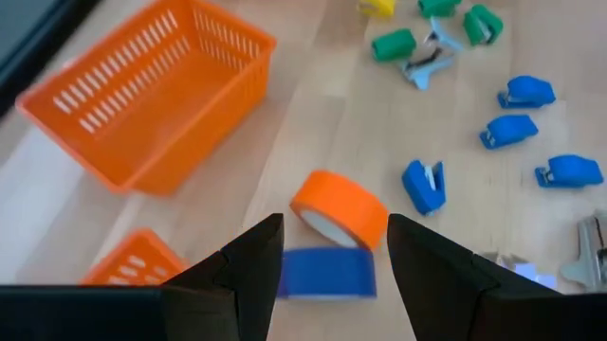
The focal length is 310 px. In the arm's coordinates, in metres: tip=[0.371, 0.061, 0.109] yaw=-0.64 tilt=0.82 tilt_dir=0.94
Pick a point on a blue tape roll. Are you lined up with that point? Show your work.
Blue tape roll: pixel (326, 274)
Spot straight below the gripper: (326, 259)
Offset right in the picture: about 0.000 m
Offset up in the picture: about -0.008 m
Picture right, in the arm's axes = (cos(yaw), sin(yaw)) = (cos(-0.64), sin(-0.64)) = (0.802, -0.597)
Picture up, in the arm's axes = (-sin(yaw), cos(yaw)) = (0.597, 0.802)
Move = offset right * picture right + offset up * picture up = 0.000 * (0.802, -0.597) + (-0.008) * (0.597, 0.802) = (-0.005, -0.006) m
Goal = tip + move = (0.371, 0.061) + (-0.005, -0.006) = (0.366, 0.055) m
Length of the move = sqrt((-0.005)^2 + (-0.006)^2) = 0.008 m
Lined up (within 0.02 m)? 0.008 < 0.02, so yes
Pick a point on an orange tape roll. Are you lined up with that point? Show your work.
Orange tape roll: pixel (340, 209)
Spot straight below the gripper: (326, 259)
Offset right in the picture: about 0.008 m
Offset up in the picture: about 0.027 m
Picture right, in the arm's axes = (cos(yaw), sin(yaw)) = (cos(-0.64), sin(-0.64)) = (0.802, -0.597)
Picture up, in the arm's axes = (-sin(yaw), cos(yaw)) = (0.597, 0.802)
Move = offset right * picture right + offset up * picture up = 0.008 * (0.802, -0.597) + 0.027 * (0.597, 0.802) = (0.023, 0.017) m
Goal = tip + move = (0.371, 0.061) + (0.023, 0.017) = (0.394, 0.078) m
Length of the move = sqrt(0.023^2 + 0.017^2) = 0.029 m
Lined up (within 0.02 m)? 0.029 >= 0.02, so no
